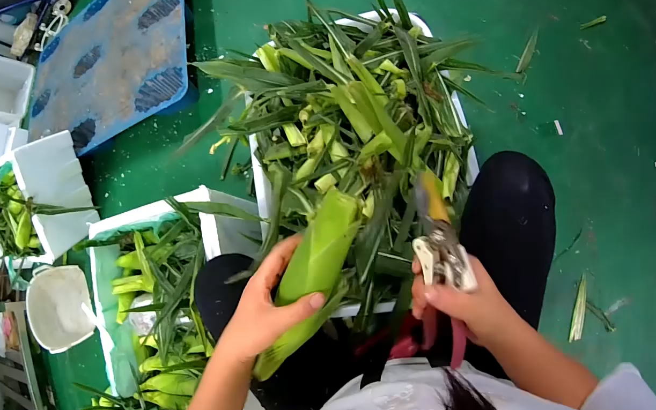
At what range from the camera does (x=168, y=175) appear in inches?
43.17

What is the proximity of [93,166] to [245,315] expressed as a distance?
4.512ft

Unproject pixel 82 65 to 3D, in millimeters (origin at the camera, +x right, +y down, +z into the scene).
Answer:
(-1123, -717, 1154)

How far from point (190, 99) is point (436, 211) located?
1076 millimetres

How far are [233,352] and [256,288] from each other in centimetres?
7.7

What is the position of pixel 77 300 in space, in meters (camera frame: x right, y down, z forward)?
(-1.155, 0.439, 1.169)

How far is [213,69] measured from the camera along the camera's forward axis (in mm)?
652

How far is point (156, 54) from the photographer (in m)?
1.00

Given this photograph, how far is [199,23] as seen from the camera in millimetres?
1132

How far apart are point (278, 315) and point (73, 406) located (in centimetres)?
184.2

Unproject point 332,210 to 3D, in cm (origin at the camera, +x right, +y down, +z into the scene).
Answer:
(0.4, 0.5, 29.9)

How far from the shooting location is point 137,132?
45.85 inches

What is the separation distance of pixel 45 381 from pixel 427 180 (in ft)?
7.41

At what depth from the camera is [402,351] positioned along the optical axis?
610 millimetres

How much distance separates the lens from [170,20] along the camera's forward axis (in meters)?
1.00

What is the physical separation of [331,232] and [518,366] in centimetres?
25.8

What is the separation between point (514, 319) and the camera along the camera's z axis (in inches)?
11.17

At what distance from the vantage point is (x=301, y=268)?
0.33 m
